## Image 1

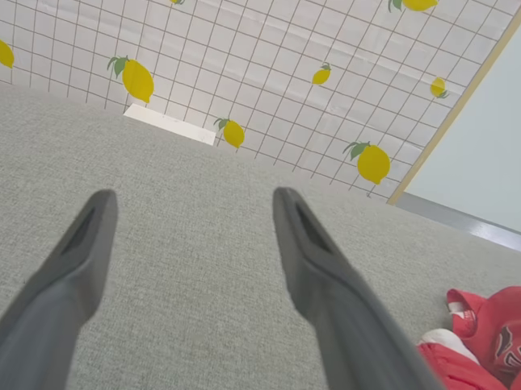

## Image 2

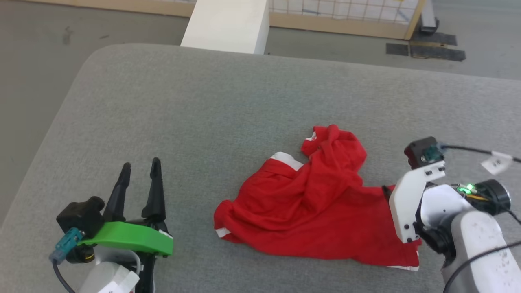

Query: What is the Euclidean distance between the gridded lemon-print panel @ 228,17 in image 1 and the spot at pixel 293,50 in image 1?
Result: about 152 millimetres
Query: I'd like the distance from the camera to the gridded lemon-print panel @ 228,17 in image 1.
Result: about 800 millimetres
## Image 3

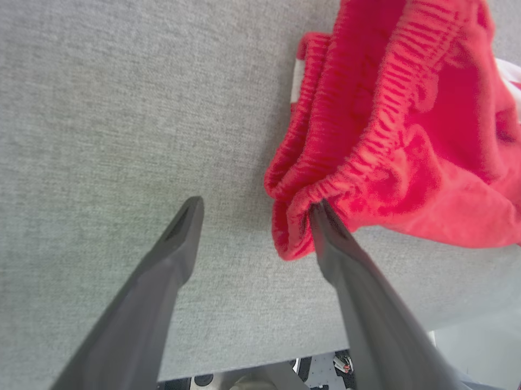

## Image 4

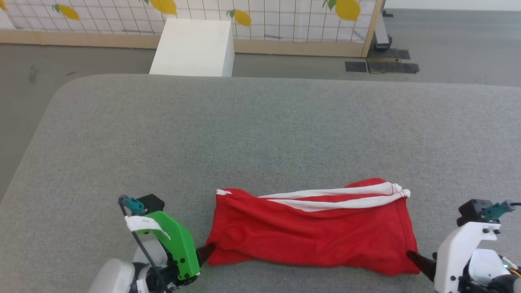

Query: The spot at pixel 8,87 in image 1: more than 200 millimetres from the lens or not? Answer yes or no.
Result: yes
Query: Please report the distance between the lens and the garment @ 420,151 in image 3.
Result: about 118 millimetres
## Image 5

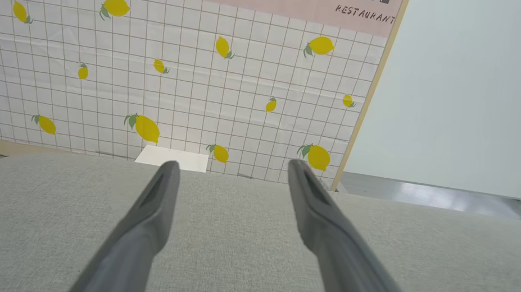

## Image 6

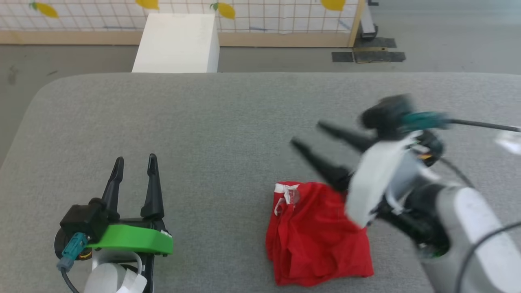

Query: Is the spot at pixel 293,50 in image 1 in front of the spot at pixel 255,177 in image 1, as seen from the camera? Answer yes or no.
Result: no
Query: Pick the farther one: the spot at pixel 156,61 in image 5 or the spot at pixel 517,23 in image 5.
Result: the spot at pixel 517,23 in image 5
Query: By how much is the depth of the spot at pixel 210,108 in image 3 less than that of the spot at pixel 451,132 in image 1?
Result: 1030 millimetres
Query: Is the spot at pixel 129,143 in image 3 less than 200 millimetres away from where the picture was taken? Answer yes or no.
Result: yes
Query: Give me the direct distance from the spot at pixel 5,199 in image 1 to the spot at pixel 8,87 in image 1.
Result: about 222 millimetres
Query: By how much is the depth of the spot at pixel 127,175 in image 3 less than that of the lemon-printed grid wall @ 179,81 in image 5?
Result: 713 millimetres
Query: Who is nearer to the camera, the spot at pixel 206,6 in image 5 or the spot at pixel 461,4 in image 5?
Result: the spot at pixel 206,6 in image 5
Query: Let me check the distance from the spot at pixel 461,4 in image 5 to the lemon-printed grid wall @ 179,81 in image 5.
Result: about 979 millimetres
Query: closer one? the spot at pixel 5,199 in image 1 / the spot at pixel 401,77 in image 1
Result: the spot at pixel 5,199 in image 1
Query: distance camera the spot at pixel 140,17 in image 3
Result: about 90 millimetres
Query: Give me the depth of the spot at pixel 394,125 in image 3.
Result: about 89 millimetres
